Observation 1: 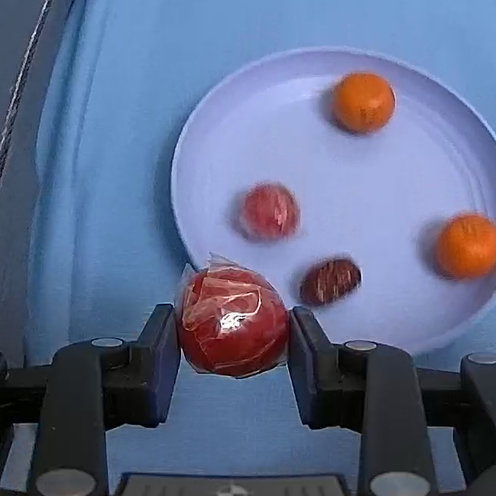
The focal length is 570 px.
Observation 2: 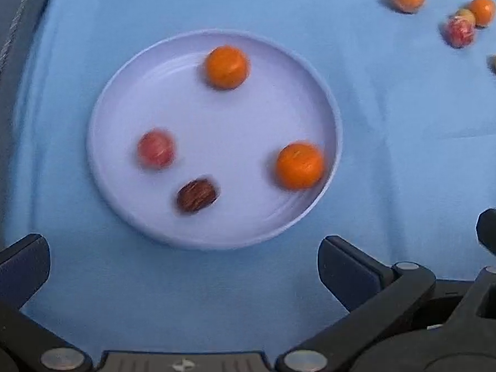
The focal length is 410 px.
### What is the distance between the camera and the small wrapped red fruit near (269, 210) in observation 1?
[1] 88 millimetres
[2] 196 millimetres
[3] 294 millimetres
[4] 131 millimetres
[3]

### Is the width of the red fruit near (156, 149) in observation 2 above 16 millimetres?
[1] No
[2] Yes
[2]

